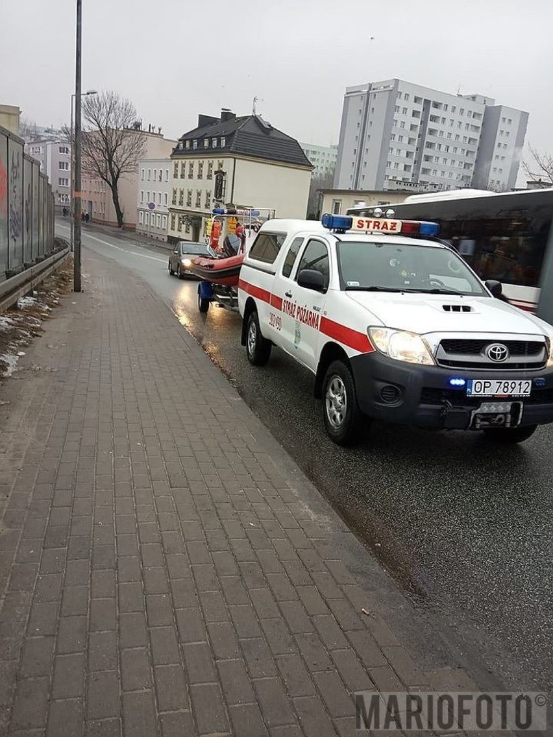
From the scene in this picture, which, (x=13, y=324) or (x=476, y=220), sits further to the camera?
(x=476, y=220)

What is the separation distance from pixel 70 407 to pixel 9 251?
227 inches

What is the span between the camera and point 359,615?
2900mm

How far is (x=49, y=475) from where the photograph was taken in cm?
412

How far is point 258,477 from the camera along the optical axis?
4.50 meters

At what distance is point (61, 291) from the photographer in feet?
48.8

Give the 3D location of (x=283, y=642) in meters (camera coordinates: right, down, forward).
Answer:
(0.03, 1.31, 2.63)

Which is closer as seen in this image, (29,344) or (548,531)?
(548,531)

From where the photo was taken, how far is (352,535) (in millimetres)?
3746

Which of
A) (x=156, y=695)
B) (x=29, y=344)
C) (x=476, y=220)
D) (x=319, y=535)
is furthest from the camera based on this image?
(x=476, y=220)

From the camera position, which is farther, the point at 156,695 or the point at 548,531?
the point at 548,531

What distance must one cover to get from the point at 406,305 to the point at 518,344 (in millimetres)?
987

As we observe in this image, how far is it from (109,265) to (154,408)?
22.6 m

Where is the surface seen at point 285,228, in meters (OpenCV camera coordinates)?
(0.13, -2.01, 7.89)

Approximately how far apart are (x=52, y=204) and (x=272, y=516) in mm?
19386

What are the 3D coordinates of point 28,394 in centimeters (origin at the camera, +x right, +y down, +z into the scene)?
(-268, 28, 596)

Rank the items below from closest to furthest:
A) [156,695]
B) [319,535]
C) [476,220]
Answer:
[156,695]
[319,535]
[476,220]

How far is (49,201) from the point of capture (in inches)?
736

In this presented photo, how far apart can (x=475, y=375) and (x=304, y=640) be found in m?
2.64

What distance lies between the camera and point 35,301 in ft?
39.0

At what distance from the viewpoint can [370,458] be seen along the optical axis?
511 centimetres

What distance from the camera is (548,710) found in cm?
241

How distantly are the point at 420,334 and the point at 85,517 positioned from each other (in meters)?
2.86
